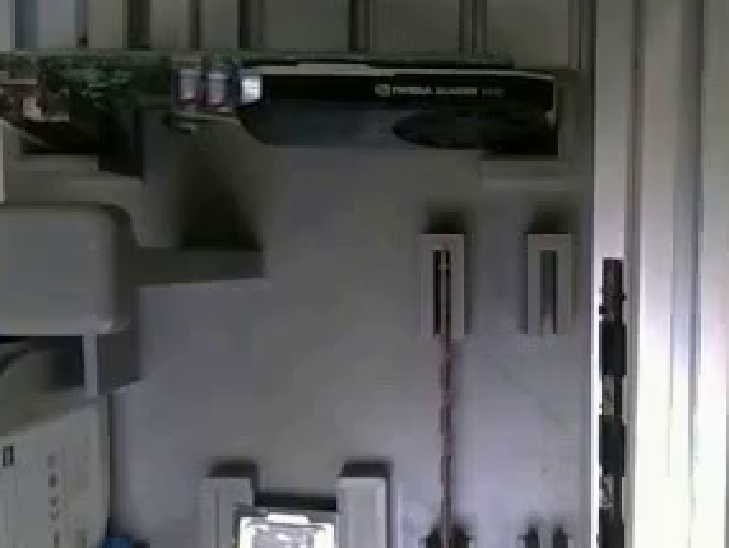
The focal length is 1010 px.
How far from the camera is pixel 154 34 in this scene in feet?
1.23

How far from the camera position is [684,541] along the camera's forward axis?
1.162 ft

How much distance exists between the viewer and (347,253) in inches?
14.30

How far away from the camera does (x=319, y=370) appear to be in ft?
1.20

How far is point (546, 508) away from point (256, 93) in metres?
0.18

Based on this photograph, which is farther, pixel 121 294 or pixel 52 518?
pixel 52 518

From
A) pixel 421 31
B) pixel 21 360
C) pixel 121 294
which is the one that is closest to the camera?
pixel 121 294

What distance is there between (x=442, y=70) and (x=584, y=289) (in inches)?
4.13

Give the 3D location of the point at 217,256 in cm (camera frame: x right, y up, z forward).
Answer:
(-4.2, 0.5, 31.4)

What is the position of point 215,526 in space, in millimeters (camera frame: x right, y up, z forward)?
(-51, -88, 361)

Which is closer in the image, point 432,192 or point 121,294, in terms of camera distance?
point 121,294

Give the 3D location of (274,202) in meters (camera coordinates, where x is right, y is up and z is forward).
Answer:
(-0.030, 0.025, 0.366)

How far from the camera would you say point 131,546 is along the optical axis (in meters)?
0.38

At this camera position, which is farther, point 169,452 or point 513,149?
point 169,452

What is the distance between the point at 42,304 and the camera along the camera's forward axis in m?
0.23

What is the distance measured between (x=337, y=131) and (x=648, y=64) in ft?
0.39

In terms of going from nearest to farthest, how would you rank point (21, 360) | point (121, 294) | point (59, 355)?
point (121, 294), point (21, 360), point (59, 355)

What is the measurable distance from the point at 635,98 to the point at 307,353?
0.15 metres

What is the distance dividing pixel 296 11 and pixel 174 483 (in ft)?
0.57

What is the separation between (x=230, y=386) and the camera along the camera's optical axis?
0.37 m

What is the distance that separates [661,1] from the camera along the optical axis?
0.35 metres

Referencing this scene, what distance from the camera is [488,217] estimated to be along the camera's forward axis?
356 millimetres

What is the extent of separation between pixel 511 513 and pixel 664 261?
10.7cm
